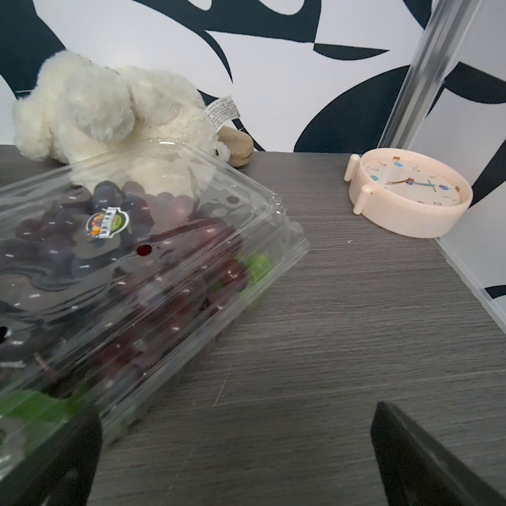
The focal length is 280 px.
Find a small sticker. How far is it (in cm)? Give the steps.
Position in the image: (104, 224)
Opposite edges: (89, 232), (126, 213)
Size in the image = sqrt((126 - 89)^2 + (232 - 213)^2) = 42 px
True size: about 2.3 cm
Distance from the camera = focal length * true size / size in the image = 280 * 2.3 / 42 = 15.3 cm
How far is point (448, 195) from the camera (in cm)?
32.7
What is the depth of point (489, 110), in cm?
32.5
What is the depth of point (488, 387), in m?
0.20
